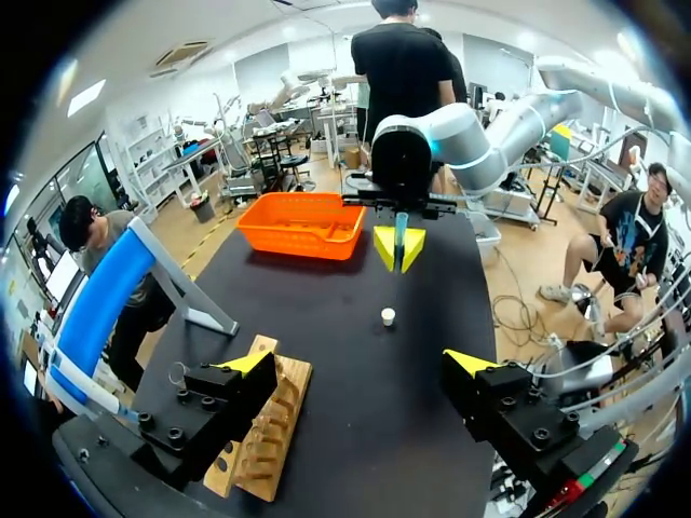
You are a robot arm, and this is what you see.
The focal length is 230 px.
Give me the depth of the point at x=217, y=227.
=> 6.9 feet
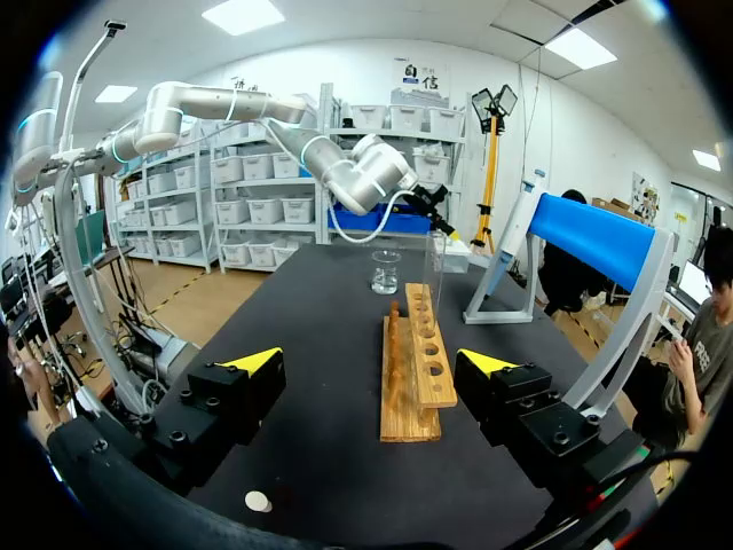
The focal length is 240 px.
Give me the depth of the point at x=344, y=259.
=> 2.4 feet
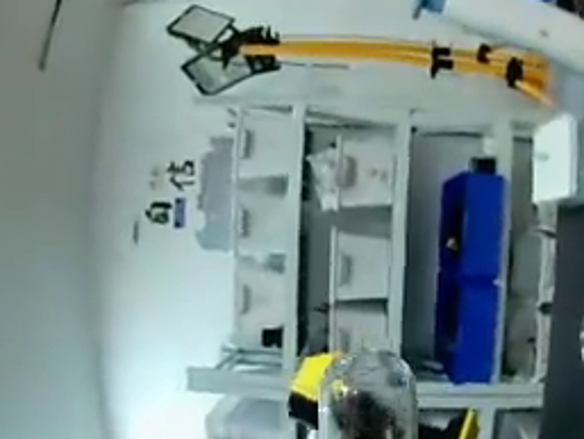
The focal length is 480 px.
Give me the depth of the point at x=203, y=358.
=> 8.2 feet
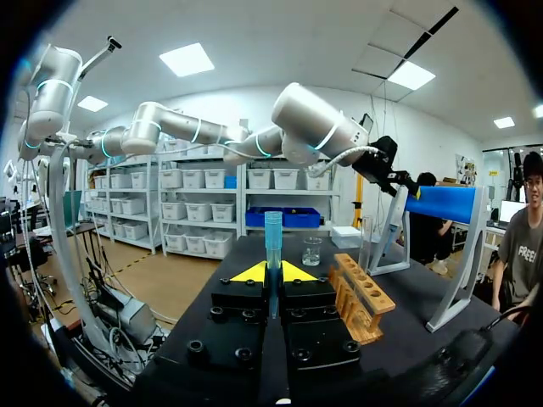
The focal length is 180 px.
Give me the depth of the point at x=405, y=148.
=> 8.0 feet
